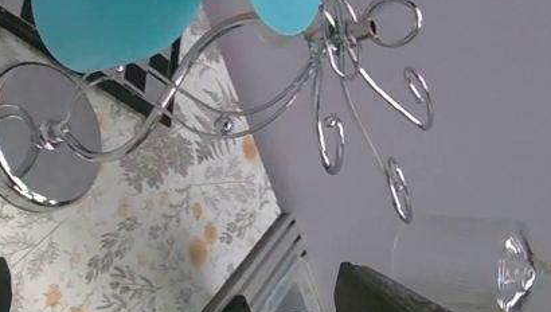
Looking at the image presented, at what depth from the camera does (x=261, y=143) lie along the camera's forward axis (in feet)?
3.078

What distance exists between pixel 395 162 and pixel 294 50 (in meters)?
0.218

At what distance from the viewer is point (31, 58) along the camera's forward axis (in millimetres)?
558

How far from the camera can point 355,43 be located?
1.280 ft

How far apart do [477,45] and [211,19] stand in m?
0.362

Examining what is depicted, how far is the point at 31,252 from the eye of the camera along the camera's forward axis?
514 mm

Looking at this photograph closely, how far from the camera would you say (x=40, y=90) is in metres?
0.541

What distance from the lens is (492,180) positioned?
0.838 m

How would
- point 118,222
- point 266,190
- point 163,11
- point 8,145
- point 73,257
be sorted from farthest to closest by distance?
point 266,190 > point 118,222 > point 73,257 > point 8,145 > point 163,11

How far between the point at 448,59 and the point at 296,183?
296 millimetres

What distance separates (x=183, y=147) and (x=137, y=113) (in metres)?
0.091

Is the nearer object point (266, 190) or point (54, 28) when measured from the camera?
point (54, 28)

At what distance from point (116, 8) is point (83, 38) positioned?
32 millimetres

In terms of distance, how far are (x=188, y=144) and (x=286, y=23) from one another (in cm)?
47.8

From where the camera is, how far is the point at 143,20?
345 millimetres

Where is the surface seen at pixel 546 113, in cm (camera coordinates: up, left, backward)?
(5.0, -32.8, -77.8)

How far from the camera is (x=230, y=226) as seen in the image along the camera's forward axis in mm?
817

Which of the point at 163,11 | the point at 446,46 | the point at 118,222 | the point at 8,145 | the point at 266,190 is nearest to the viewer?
the point at 163,11

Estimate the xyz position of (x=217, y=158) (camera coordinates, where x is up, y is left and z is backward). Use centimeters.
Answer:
(-0.3, 8.5, -81.9)

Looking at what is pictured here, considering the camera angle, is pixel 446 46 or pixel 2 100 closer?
pixel 2 100

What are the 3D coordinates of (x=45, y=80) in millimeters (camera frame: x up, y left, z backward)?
(76, 227, -548)

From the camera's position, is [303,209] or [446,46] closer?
[446,46]

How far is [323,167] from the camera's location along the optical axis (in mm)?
928
